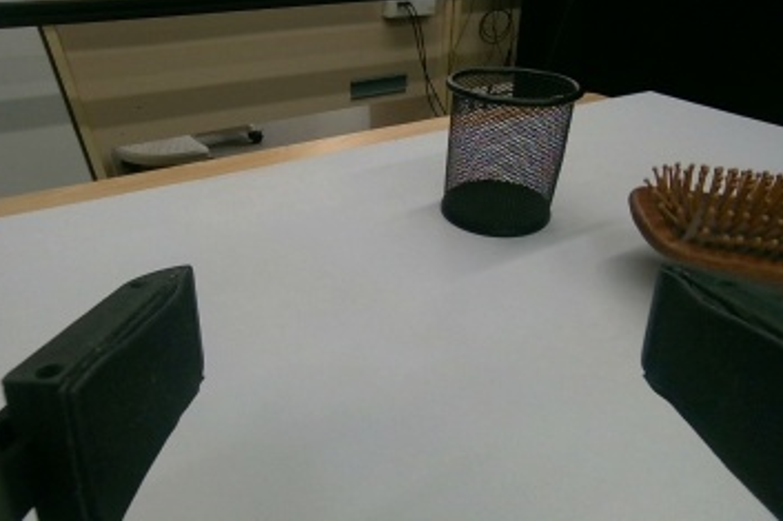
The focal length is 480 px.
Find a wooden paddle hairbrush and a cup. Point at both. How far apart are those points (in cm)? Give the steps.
Wooden paddle hairbrush: pixel (741, 222), depth: about 25.2 cm
Cup: pixel (513, 103), depth: about 28.8 cm
Offset across the image: about 13.3 cm
Depth offset = 28.8 - 25.2 = 3.6 cm
Distance = sqrt(offset across the image^2 + depth offset^2) = sqrt(13.3^2 + 3.6^2) = 13.8 cm
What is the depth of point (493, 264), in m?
0.31
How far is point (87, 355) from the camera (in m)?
0.06
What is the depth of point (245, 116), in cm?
146.4
